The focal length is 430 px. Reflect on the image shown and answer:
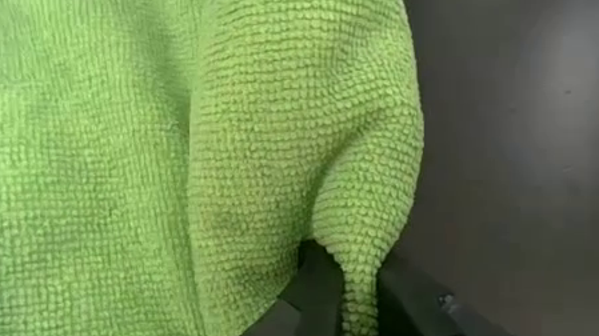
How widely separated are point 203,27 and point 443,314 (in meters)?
0.09

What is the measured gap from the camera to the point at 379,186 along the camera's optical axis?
0.326 feet

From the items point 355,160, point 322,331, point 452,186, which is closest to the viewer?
point 322,331

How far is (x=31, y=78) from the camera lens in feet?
0.40

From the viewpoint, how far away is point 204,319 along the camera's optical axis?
0.11 meters

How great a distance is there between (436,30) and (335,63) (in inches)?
3.00

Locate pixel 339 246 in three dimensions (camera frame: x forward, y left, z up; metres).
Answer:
(0.094, -0.009, -0.017)

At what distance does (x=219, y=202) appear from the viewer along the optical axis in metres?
0.11

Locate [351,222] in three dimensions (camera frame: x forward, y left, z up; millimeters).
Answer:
(96, -12, -12)

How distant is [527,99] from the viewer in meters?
0.16

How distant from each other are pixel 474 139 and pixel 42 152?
0.13 m

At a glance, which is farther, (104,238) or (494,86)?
(494,86)

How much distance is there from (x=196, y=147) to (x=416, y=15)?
101 millimetres

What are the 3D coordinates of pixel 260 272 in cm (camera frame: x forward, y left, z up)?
(10.8, 1.0, -2.7)

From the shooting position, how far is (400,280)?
0.263 ft

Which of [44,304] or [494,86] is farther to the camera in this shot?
[494,86]

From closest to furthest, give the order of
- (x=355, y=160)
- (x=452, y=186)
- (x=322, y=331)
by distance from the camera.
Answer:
(x=322, y=331), (x=355, y=160), (x=452, y=186)

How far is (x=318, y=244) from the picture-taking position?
0.332ft

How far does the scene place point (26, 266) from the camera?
0.342 ft

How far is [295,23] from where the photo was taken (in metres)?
0.10

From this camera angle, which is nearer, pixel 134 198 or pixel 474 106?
pixel 134 198

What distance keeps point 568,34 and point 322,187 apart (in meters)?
0.14
